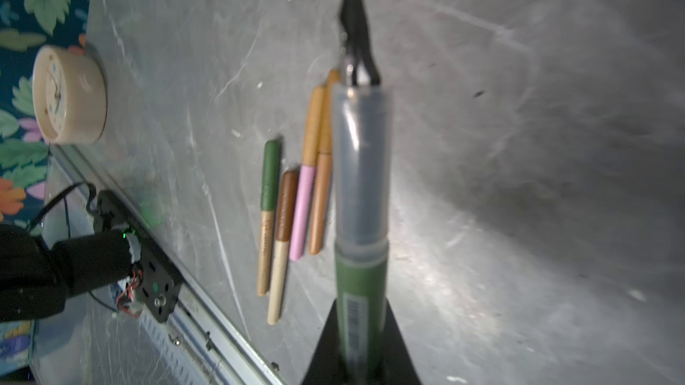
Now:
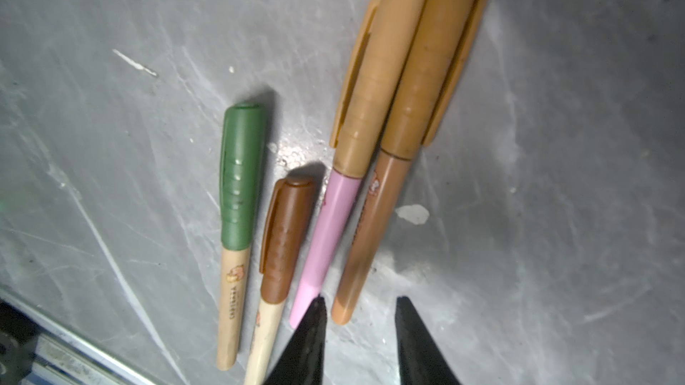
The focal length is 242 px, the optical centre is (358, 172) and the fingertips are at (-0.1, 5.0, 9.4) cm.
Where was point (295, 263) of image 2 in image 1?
[291, 216]
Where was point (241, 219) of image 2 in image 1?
[268, 193]
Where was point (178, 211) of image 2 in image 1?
[247, 199]
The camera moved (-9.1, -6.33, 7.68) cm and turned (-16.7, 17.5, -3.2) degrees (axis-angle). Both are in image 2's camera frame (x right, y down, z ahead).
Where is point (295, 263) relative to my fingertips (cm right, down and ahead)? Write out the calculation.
Match in image 1: (291, 216)
Lens distortion: small
With the camera's turn undone = (291, 216) rotated by (16.7, -17.5, 3.2) degrees = (201, 139)
Shift in y = 139 - 263 = -124 px
Pixels from centre = 139 - 172 = -33 px
Depth = (focal length * move down - pixels from centre * move ahead) / shift = (242 * (-6.33) - (-33) * 7.68) / (-124) = (-1531.86 - (-253.44)) / (-124) = -1278.42 / (-124) = 10.3 cm
Right of the camera: about -2.7 cm
Down from the camera: about 3.7 cm
From the fingertips = (right, down, depth) - fingertips = (-2.7, 3.7, 10.3) - (-0.1, 5.0, 9.4) = (-2.6, -1.3, 0.9) cm
Between the fingers? maybe
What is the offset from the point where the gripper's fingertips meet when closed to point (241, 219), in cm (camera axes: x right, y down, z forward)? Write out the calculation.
Match in image 1: (268, 193)
Lens distortion: small
With the camera's turn undone = (268, 193) rotated by (16.7, -17.5, 3.2) degrees = (167, 110)
Shift in y = 110 - 219 = -109 px
Pixels from centre = 110 - 172 = -62 px
Depth = (focal length * move down - pixels from centre * move ahead) / shift = (242 * (-6.33) - (-62) * 7.68) / (-109) = (-1531.86 - (-476.16)) / (-109) = -1055.7 / (-109) = 9.7 cm
Right of the camera = (x - centre x) * depth / focal length = (241 - 358) * 9.7 / 242 = -4.7 cm
Down from the camera = (y - centre y) * depth / focal length = (219 - 172) * 9.7 / 242 = 1.9 cm
From the fingertips = (right, down, depth) - fingertips = (-4.7, 1.9, 9.7) - (-0.1, 5.0, 9.4) = (-4.6, -3.1, 0.3) cm
Between the fingers? no
